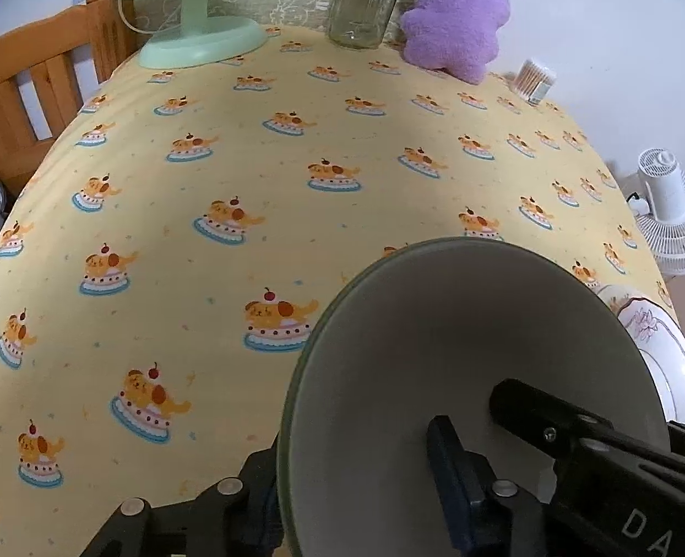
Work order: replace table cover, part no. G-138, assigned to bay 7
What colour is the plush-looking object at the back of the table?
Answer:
Purple
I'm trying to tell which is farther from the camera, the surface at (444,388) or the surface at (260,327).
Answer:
the surface at (260,327)
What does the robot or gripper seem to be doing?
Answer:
Holding or moving a bowl
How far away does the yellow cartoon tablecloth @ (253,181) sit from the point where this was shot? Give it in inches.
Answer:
approximately 8.8 inches
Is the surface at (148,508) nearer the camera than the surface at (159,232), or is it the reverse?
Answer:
the surface at (148,508)
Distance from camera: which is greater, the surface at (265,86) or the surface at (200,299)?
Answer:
the surface at (265,86)
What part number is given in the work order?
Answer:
G-138
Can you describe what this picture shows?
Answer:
A black gripper is at a large, pale round bowl over a table with a yellow cartoon-print cloth, with a purple plush object, a glass jar and a pale green base at the back, and plates and a white fan to the right.
